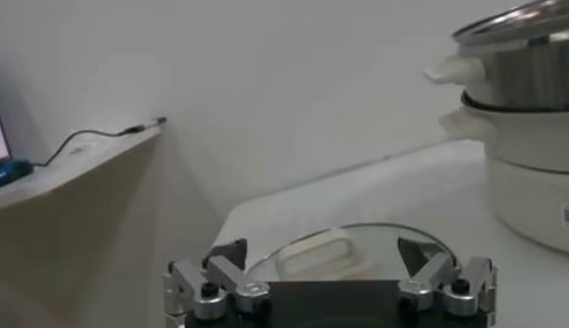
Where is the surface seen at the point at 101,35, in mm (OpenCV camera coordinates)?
(-357, -252, 748)

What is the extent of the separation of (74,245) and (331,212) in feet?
2.117

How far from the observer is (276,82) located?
735 millimetres

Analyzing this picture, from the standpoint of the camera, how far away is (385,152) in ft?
2.482

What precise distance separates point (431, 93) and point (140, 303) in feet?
2.683

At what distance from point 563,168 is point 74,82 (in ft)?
2.750

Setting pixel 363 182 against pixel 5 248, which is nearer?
pixel 363 182

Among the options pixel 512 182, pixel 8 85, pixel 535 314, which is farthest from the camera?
pixel 8 85

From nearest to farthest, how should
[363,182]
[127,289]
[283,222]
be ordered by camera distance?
[283,222] → [363,182] → [127,289]

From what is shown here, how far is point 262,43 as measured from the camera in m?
0.715

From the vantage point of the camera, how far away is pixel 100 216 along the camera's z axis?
2.862ft

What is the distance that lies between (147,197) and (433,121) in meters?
0.625

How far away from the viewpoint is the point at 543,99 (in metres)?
0.290

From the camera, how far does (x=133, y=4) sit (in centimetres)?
72.2

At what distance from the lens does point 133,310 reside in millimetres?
942

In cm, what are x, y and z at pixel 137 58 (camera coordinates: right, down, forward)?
(-28.9, -20.9, 75.4)

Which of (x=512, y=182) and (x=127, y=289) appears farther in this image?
(x=127, y=289)

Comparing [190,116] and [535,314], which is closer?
[535,314]

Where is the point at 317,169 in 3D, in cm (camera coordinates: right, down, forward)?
(7.0, 1.2, 78.3)

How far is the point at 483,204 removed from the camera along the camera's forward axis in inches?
18.90

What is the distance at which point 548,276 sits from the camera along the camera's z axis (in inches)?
12.88

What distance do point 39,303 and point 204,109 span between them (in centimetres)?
66.4

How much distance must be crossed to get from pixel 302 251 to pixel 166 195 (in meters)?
0.516
